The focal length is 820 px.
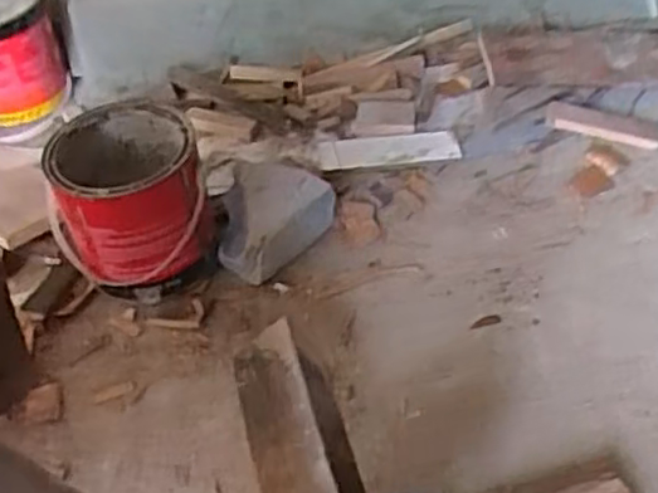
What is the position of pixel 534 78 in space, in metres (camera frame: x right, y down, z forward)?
(0.282, -0.231, 1.118)

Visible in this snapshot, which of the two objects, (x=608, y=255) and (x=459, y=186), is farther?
(x=459, y=186)

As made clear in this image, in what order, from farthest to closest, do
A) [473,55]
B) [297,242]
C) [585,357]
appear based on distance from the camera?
[473,55] → [297,242] → [585,357]

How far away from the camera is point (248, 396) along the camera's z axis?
0.677 m

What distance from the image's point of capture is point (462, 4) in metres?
1.255

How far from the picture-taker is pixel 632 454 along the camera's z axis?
731mm

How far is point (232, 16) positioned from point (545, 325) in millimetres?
648

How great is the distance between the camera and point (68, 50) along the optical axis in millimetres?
1204

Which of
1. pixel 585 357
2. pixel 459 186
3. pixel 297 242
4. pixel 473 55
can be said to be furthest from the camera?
pixel 473 55

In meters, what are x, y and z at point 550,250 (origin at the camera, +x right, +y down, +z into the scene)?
(0.254, 0.005, 0.932)

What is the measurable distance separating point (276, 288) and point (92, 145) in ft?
0.857

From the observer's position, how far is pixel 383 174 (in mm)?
1034

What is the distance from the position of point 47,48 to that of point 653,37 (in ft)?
2.848

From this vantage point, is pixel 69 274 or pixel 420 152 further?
pixel 420 152

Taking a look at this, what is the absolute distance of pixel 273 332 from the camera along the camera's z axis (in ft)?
2.239

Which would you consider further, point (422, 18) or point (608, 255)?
point (422, 18)

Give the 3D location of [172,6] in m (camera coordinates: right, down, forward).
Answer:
(-0.221, -0.339, 1.168)

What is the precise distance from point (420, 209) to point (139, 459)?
44.5 centimetres

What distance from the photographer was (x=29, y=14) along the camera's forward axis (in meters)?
1.076

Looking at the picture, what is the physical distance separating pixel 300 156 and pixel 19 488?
797mm

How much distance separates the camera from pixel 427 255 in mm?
937

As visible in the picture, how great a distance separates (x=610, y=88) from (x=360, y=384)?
0.596 metres

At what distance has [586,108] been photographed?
3.640ft
